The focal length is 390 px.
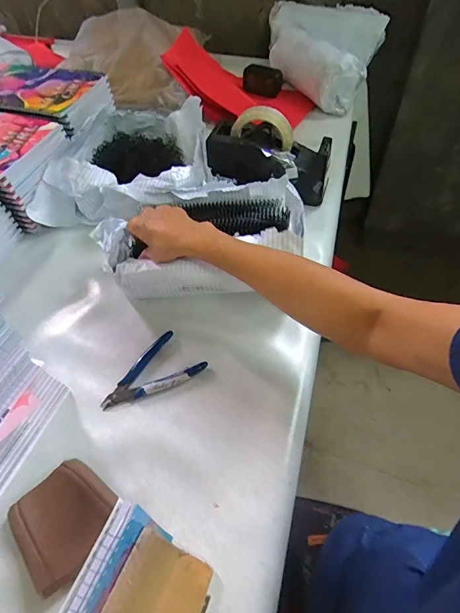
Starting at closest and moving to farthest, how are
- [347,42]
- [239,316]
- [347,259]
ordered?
1. [239,316]
2. [347,42]
3. [347,259]

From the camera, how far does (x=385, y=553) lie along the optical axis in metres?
0.416

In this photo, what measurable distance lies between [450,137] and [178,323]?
1.031 meters

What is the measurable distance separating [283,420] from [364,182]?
112.6 centimetres

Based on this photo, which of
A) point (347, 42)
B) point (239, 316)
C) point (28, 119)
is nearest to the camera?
point (239, 316)

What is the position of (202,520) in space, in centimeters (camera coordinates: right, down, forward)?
(-2.6, 20.5, 36.9)

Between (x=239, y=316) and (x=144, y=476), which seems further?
(x=239, y=316)

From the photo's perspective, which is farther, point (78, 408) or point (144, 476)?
point (78, 408)

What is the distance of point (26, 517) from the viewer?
36.2cm

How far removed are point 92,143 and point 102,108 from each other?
6.2 centimetres

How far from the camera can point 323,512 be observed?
0.525 meters

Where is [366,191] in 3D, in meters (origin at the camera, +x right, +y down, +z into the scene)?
(0.477, -0.401, 1.349)

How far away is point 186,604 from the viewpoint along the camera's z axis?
322mm

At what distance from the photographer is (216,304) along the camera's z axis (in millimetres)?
526

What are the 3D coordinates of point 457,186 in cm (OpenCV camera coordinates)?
(73.5, -38.7, 124.5)

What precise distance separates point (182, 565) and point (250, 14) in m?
1.265

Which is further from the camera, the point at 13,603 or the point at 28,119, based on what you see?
the point at 28,119

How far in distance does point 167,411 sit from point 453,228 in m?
1.335

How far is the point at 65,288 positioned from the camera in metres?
0.565

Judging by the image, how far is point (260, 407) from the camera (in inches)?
17.29

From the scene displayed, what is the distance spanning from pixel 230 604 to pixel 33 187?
23.71 inches

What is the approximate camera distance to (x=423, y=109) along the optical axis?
105.9 centimetres

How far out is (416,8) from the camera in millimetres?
914
